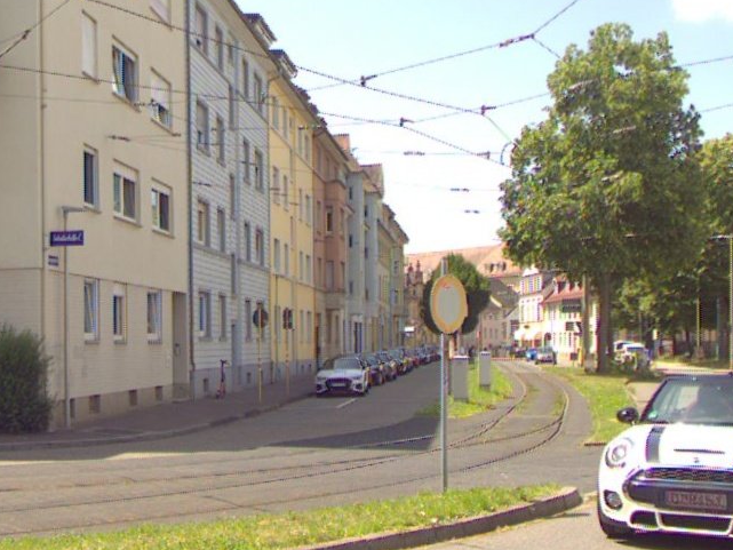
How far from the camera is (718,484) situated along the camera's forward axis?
32.6ft

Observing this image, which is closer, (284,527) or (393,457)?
(284,527)

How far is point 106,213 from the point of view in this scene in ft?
90.3

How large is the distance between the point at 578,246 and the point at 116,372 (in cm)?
3658

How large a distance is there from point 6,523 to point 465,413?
17657mm

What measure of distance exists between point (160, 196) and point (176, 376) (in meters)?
5.51

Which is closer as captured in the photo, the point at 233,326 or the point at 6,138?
the point at 6,138

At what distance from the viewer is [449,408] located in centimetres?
2857

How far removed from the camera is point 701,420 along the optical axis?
34.3 ft

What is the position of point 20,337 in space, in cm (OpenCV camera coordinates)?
(-697, 120, 2207)

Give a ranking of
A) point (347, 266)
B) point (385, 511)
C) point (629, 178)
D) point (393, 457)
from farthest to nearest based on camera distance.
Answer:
point (347, 266) > point (629, 178) > point (393, 457) > point (385, 511)

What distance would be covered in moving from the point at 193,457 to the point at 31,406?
6724 millimetres

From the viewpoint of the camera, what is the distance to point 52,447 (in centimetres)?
1842

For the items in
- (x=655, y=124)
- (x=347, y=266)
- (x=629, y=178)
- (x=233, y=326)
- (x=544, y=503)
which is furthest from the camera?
(x=347, y=266)

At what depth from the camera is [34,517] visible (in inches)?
427

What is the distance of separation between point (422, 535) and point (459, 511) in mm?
1049

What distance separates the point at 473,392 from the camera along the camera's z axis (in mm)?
35023

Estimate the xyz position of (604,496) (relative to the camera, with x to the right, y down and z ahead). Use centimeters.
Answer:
(197, 183, 1034)

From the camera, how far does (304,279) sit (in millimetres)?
62858

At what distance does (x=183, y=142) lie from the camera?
3536 centimetres

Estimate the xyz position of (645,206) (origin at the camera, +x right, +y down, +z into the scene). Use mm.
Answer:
(13646, -3256, 62719)

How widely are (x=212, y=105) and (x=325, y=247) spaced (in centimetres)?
2936

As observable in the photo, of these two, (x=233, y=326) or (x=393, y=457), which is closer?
(x=393, y=457)
